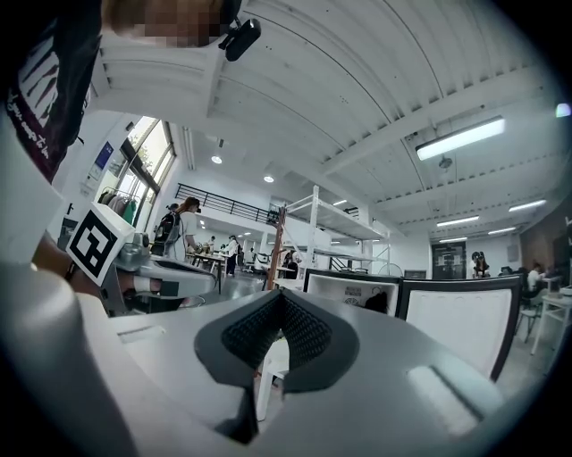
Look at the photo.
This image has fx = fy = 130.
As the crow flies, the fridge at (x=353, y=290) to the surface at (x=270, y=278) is sixty-three centimetres.
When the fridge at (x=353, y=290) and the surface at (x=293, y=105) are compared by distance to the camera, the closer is the fridge at (x=353, y=290).
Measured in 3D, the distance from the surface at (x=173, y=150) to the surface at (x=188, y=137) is one hundred sixteen centimetres.
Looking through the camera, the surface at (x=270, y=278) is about one hundred four centimetres away.
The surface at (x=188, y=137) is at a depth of four hundred eight centimetres.
